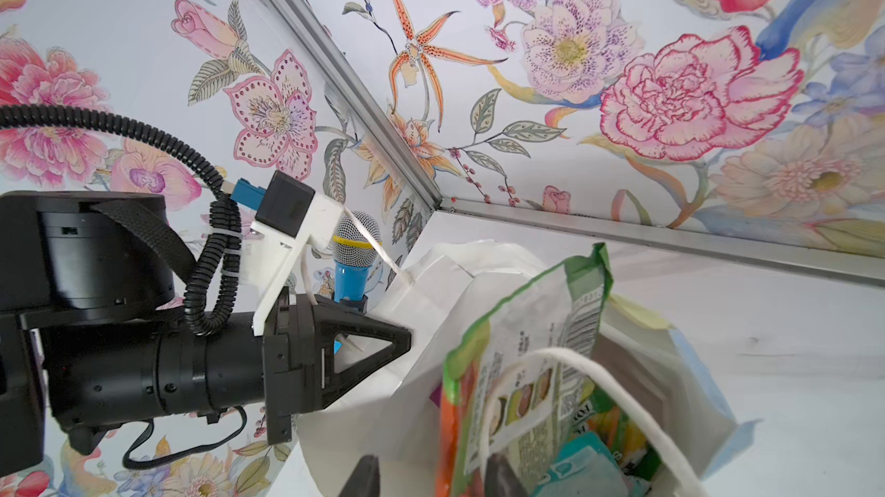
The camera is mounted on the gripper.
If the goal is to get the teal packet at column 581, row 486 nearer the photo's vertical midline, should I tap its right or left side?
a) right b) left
a

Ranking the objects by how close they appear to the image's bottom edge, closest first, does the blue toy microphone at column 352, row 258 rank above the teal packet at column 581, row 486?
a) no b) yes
a

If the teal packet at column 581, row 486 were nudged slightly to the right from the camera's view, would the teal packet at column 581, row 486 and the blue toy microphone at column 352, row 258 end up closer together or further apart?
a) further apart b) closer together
a

